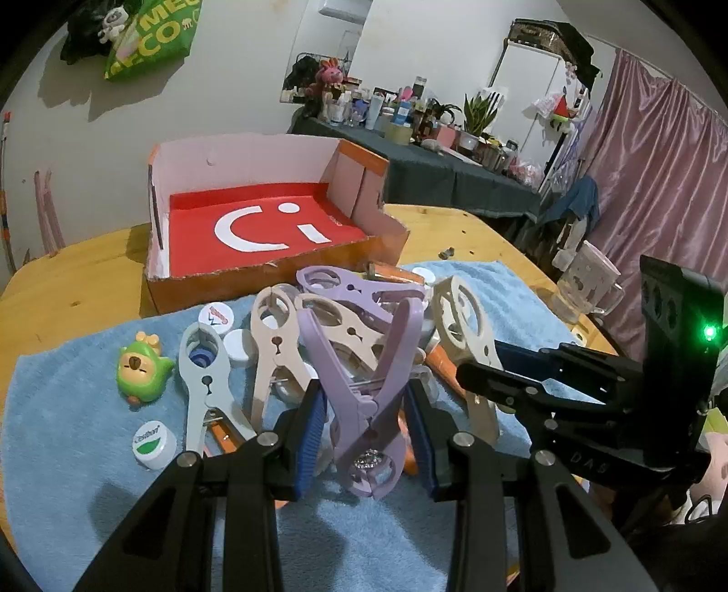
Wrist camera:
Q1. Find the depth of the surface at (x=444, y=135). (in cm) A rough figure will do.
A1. 110 cm

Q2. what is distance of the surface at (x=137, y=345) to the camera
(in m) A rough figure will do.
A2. 0.15 m

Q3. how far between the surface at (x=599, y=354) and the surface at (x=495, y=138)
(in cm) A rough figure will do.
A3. 167 cm

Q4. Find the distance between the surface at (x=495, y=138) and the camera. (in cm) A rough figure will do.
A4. 127 cm

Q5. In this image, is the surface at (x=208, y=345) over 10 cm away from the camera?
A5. Yes

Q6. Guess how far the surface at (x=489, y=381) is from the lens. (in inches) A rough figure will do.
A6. 6 in

